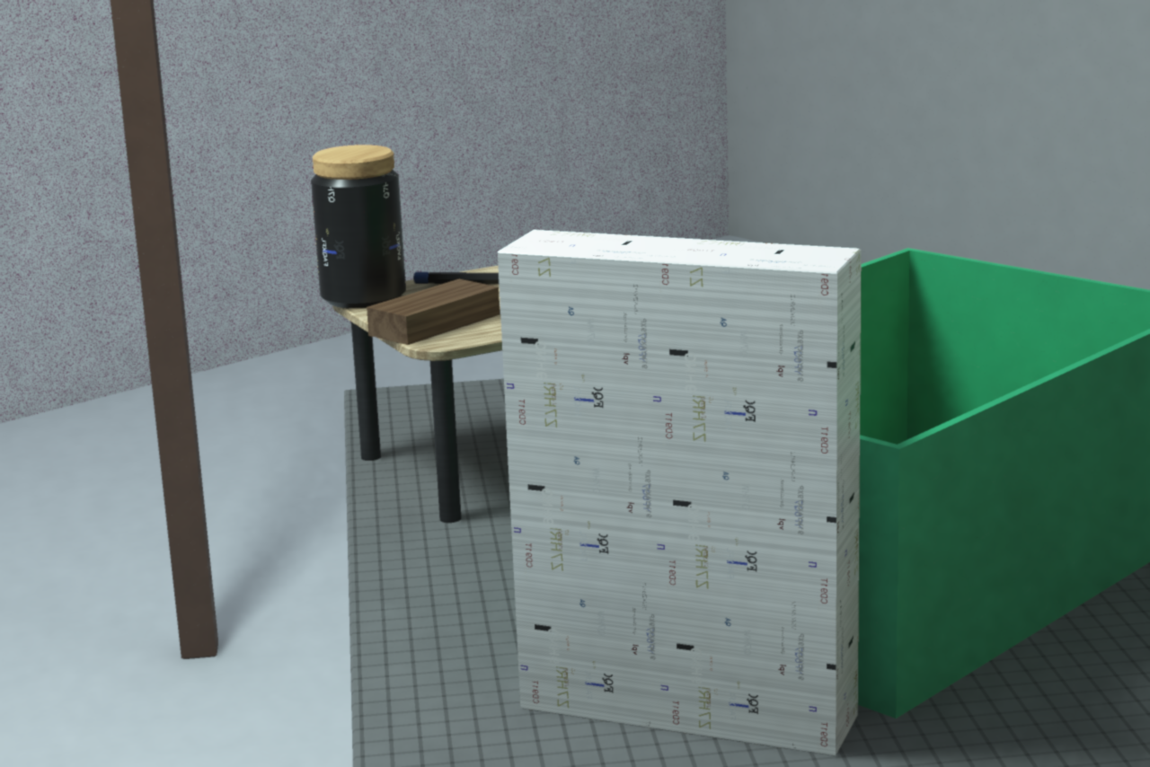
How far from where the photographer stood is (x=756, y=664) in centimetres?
114.4

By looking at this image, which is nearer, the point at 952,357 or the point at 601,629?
the point at 601,629

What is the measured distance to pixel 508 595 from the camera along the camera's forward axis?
1.376 metres

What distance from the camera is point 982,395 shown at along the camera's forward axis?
1542 mm

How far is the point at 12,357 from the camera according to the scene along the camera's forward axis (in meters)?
4.085

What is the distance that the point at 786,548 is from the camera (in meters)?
1.115

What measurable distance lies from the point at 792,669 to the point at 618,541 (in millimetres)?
123

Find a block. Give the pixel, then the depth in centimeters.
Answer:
(433, 312), 148.3 centimeters

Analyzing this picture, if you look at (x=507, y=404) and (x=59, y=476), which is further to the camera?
(x=59, y=476)

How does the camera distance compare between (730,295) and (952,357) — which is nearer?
(730,295)

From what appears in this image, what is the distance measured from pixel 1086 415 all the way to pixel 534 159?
367.1 centimetres

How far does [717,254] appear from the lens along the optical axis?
43.28 inches

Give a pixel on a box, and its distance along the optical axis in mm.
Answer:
(685, 482), 1126 mm

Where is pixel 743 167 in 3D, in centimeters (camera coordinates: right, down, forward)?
(44.6, -57.2, 528.7)

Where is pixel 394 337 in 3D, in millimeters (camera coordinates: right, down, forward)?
(-133, -34, 1477)

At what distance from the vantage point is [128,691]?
9.550 ft

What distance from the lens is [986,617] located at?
123.9 centimetres

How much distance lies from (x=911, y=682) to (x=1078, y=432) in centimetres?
21.1

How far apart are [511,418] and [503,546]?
0.320 meters
